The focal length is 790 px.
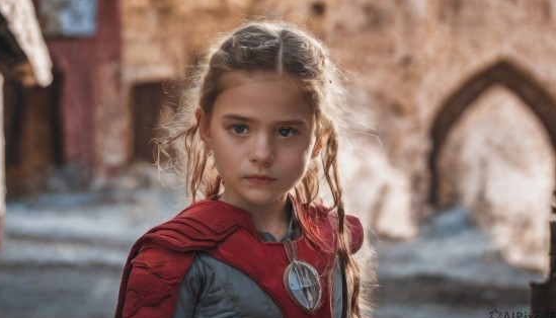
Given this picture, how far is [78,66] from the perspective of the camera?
42.1ft

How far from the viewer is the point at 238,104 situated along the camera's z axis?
1451 millimetres

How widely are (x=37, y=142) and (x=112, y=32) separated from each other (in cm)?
249

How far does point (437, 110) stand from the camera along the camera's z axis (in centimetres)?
1280

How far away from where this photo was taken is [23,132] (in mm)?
13754

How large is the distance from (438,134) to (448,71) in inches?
49.4

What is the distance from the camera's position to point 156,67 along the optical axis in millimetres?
12838

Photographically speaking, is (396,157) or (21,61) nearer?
(21,61)

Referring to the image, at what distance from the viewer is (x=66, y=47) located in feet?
42.2

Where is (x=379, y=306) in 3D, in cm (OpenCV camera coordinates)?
(82, 119, 637)

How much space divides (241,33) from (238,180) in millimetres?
287

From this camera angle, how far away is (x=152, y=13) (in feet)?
41.7

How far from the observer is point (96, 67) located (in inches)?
505

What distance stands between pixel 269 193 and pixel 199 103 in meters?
0.24

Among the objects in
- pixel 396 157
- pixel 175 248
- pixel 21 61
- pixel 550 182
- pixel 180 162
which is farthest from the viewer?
pixel 550 182

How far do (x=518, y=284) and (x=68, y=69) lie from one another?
8.30m

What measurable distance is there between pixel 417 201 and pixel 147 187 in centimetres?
413

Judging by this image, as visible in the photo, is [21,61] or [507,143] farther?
[507,143]

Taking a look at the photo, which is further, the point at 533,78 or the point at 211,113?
the point at 533,78

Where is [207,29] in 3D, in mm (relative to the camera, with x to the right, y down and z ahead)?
(-1117, -2034, 12376)

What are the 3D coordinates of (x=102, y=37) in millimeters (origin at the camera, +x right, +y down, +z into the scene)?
(-2857, -1974, 12812)

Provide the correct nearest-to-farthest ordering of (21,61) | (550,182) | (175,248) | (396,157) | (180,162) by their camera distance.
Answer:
(175,248) → (180,162) → (21,61) → (396,157) → (550,182)

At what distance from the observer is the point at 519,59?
1265 cm
